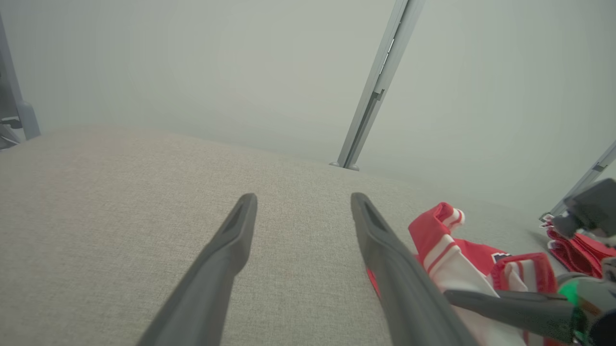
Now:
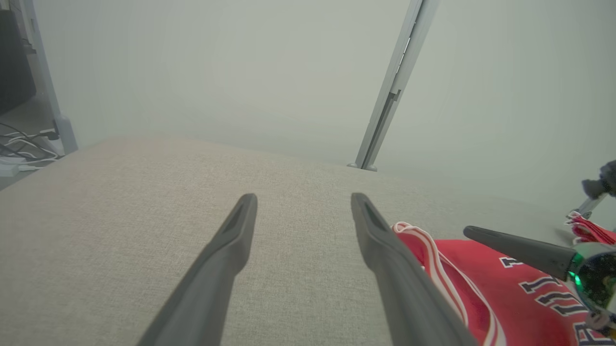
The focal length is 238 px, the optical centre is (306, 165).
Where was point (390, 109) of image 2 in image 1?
[373, 108]
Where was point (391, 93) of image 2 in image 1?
[374, 92]
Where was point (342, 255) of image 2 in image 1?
[316, 257]
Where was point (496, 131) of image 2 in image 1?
[475, 135]
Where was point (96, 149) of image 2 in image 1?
[52, 138]
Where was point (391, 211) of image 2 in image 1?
hidden
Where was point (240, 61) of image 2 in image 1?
[220, 51]
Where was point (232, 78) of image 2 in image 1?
[210, 68]
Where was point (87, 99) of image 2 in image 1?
[52, 85]
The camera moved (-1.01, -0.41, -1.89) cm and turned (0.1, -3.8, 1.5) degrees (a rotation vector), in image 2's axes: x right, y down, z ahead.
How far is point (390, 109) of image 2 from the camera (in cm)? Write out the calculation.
Match in image 1: (373, 108)
Lens distortion: small
With the camera's turn undone = (373, 108) rotated by (-0.1, 3.8, -1.5) degrees = (389, 105)
Parallax in y = 105 - 109 = -4 px, too small to triangulate
Depth by eye: about 71.1 cm
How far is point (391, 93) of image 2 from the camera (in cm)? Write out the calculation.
Match in image 1: (374, 92)
Lens distortion: small
With the camera's turn undone = (374, 92) rotated by (-0.1, 3.8, -1.5) degrees = (389, 89)
Parallax in y = 89 - 93 = -4 px, too small to triangulate
Depth by eye: about 68.2 cm
